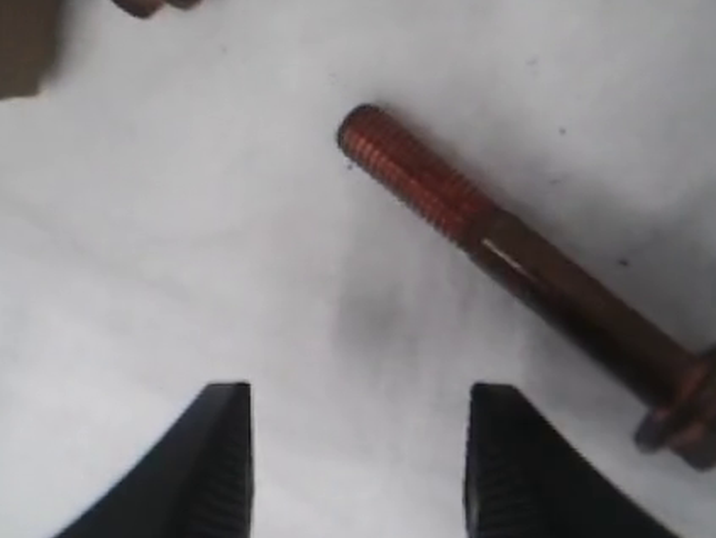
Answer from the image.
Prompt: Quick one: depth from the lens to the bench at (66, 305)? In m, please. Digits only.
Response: 0.176

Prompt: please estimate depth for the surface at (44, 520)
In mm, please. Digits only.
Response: 197

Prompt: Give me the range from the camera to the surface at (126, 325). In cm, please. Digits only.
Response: 17.2

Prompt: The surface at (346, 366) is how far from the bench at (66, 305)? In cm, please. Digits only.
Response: 6.3

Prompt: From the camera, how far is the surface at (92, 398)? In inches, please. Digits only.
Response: 7.1

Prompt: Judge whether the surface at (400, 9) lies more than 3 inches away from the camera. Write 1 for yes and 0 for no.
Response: 1

